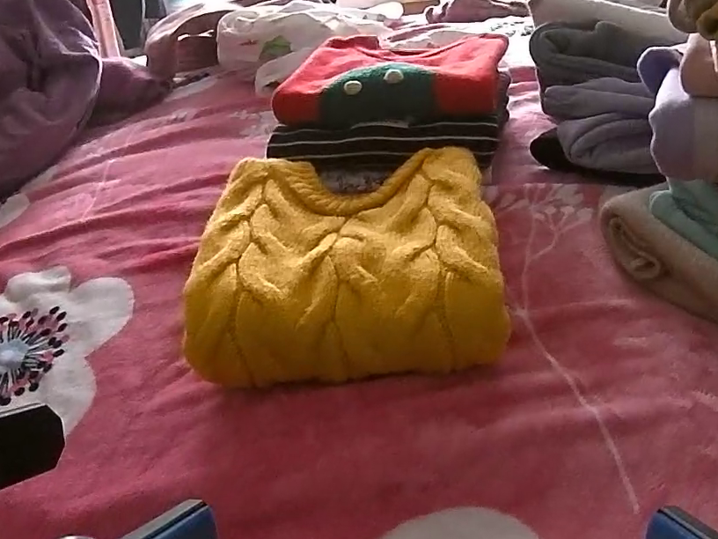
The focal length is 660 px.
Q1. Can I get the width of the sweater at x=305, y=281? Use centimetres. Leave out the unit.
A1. 18.6

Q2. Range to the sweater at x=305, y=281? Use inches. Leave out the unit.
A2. 14.9

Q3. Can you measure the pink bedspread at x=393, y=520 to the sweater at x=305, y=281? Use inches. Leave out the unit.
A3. 5.8

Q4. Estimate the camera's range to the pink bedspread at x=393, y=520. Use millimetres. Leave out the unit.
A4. 326

